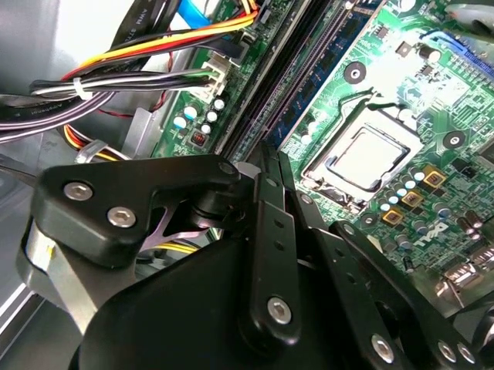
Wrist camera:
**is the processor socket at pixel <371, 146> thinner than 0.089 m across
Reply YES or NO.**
YES

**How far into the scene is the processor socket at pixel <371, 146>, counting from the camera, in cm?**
Maybe 18.4 cm.

